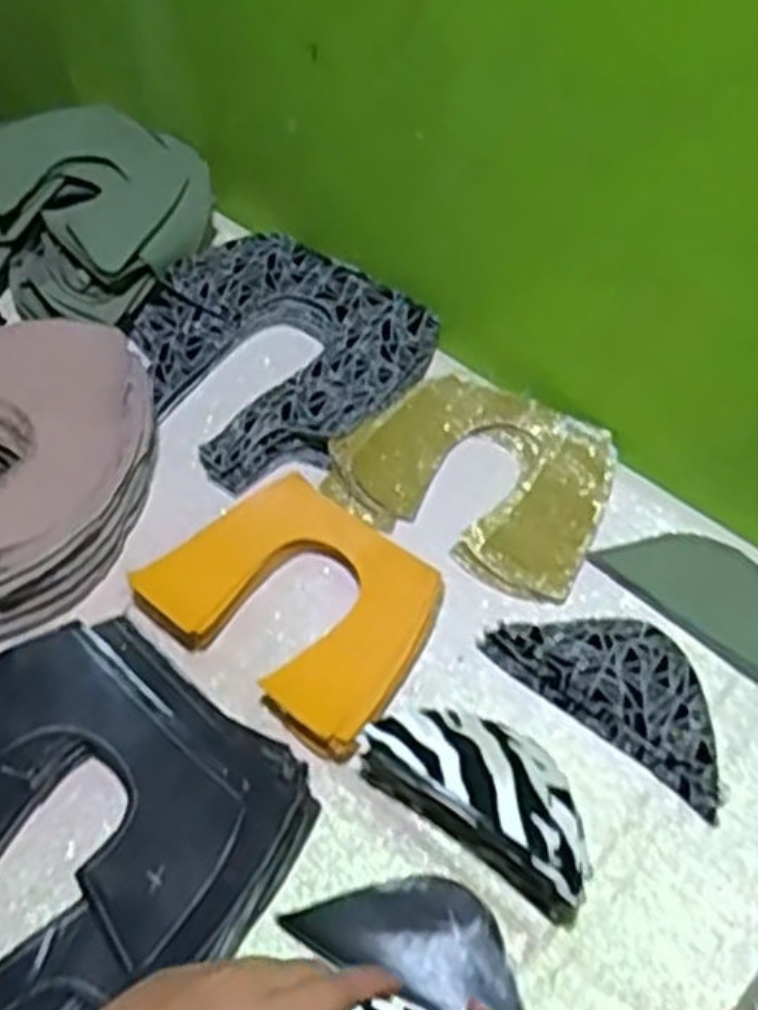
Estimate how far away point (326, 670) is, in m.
0.581
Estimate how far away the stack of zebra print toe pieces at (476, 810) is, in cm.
52.3
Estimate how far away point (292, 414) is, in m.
0.699
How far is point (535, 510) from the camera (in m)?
0.648
